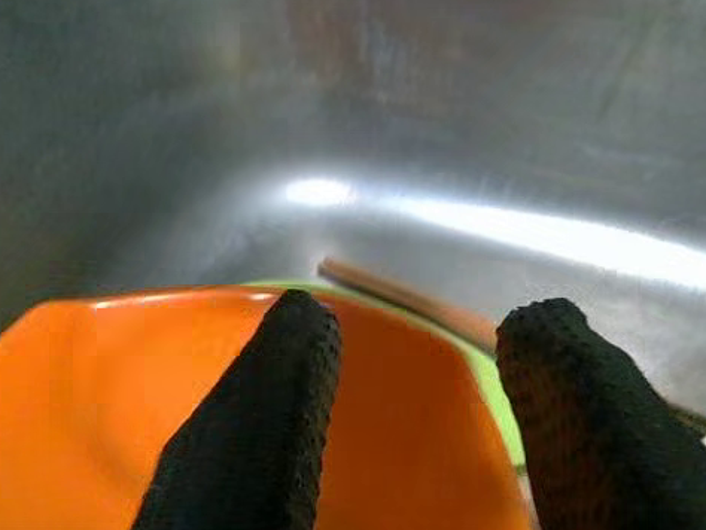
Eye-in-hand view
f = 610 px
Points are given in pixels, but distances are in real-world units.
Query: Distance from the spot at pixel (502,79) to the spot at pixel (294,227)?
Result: 12.5 cm or so.
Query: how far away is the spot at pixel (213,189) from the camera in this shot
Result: The spot at pixel (213,189) sits about 29.2 cm away.
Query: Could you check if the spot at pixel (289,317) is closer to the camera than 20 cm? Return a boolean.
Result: True
